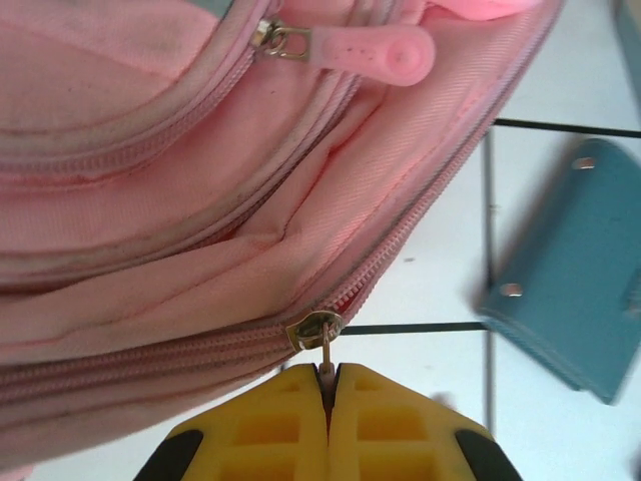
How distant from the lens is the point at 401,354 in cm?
18.0

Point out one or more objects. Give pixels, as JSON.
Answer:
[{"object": "backpack", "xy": [151, 200]}]

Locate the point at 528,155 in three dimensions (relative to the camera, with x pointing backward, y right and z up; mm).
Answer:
(-197, 105, 44)

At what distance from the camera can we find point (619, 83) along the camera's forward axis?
0.691 ft

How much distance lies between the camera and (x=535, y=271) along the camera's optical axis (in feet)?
0.602

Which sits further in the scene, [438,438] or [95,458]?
[95,458]

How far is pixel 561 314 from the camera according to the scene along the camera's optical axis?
18.4 centimetres

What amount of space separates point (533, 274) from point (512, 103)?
8.5 cm

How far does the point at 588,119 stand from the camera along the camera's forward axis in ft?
0.675

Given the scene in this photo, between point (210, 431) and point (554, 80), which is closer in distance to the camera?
point (210, 431)

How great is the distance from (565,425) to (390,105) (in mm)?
179

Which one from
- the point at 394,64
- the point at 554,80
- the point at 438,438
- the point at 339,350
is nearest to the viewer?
the point at 438,438

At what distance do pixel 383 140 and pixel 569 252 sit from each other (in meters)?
0.113

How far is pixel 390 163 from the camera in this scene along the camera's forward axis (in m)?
0.146

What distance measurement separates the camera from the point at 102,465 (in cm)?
15.3

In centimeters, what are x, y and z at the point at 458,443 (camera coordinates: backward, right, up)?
(-6.0, 2.1, -3.1)

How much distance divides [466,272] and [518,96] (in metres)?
0.093

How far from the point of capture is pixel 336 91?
0.148 m
